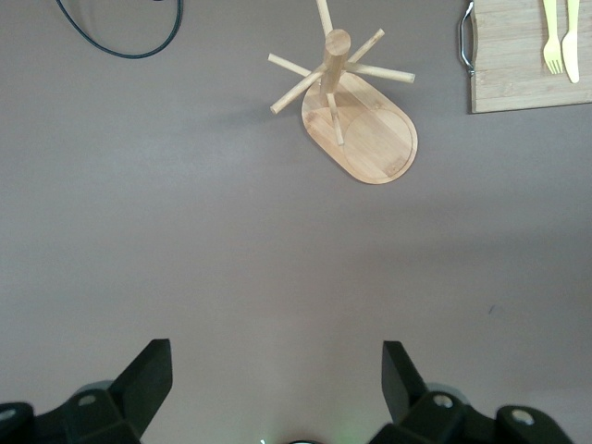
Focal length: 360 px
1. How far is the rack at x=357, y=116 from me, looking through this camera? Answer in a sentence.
The distance from the camera to the rack at x=357, y=116 is 0.613 metres.
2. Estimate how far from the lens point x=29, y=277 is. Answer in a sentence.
Point x=29, y=277 sits 0.688 metres from the camera.
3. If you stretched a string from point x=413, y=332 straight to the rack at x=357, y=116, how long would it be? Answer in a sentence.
A string stretched from point x=413, y=332 to the rack at x=357, y=116 would measure 0.413 metres.
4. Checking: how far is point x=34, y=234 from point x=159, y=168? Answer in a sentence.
The real-world distance between point x=34, y=234 and point x=159, y=168 is approximately 0.278 metres.
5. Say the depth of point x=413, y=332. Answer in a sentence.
Point x=413, y=332 lies at roughly 0.679 metres from the camera.
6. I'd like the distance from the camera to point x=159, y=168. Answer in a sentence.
The camera is separated from point x=159, y=168 by 0.649 metres.
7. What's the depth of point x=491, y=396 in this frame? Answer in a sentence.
Point x=491, y=396 appears at a camera distance of 0.693 metres.
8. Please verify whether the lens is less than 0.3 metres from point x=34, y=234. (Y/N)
N
